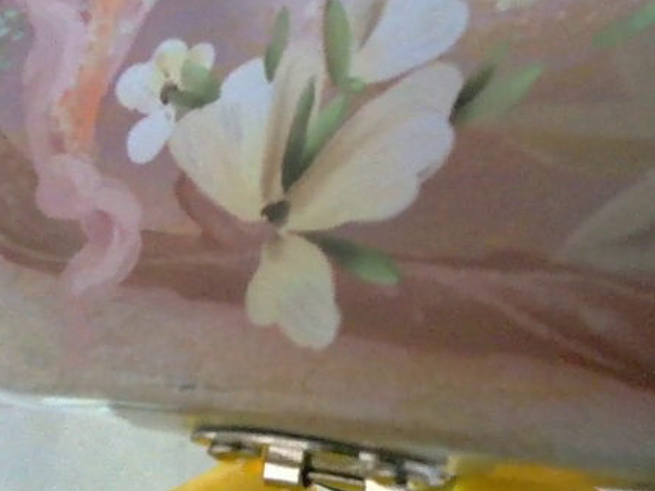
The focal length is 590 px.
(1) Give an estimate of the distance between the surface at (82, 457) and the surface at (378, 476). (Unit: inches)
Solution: about 10.0 in
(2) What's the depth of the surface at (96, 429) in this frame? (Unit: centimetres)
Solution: about 27.7 cm
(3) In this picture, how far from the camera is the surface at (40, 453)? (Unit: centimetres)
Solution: about 29.9 cm
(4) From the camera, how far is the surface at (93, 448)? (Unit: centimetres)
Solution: about 28.0 cm
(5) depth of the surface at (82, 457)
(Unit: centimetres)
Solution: about 28.5 cm
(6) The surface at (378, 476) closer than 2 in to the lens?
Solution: nope
